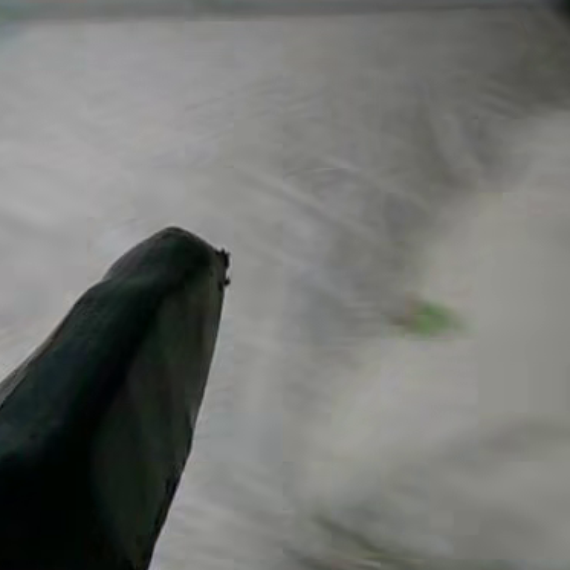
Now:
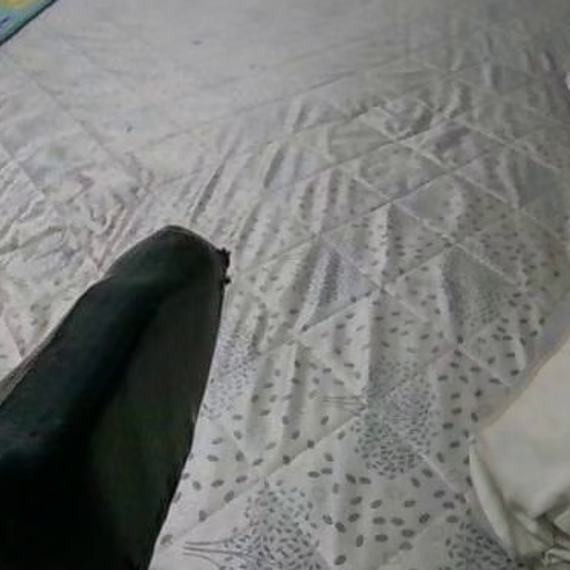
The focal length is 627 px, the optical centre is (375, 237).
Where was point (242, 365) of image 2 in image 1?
hidden
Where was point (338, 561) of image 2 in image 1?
out of view
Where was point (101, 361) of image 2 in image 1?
on the gripper
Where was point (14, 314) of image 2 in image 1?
out of view
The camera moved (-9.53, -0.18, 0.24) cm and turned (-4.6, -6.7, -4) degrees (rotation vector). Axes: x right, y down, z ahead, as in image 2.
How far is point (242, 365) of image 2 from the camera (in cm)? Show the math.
Same point in image 1: hidden, so can't triangulate
Estimated depth ~ 52.0 cm
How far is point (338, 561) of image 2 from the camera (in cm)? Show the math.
Same point in image 1: out of view, so can't triangulate
Estimated depth ~ 40.1 cm
